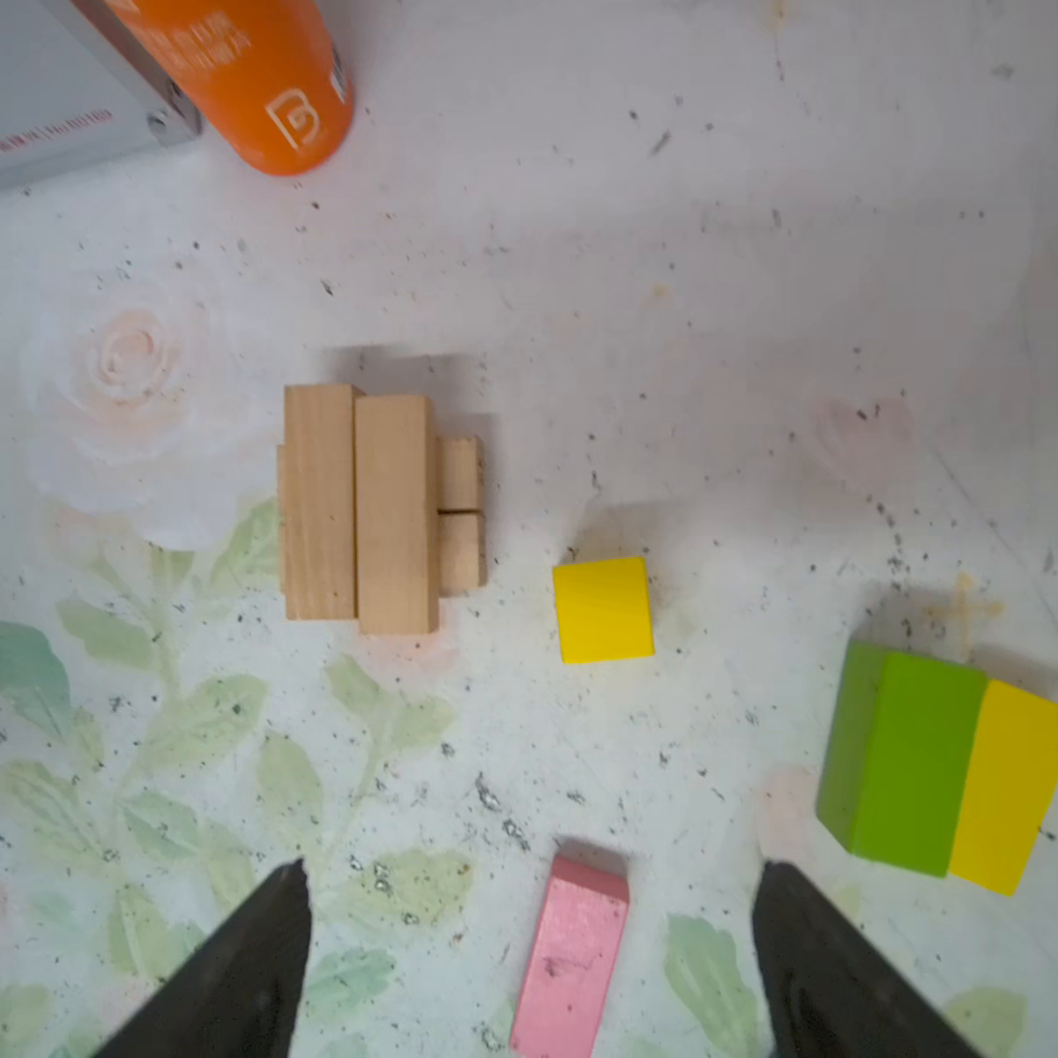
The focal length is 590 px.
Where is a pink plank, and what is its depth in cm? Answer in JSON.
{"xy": [562, 997], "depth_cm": 20.6}
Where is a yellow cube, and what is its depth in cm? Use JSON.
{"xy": [604, 619], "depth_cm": 18.9}
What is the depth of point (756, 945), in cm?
9.2
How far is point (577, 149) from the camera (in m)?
0.22
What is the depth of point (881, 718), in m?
0.18
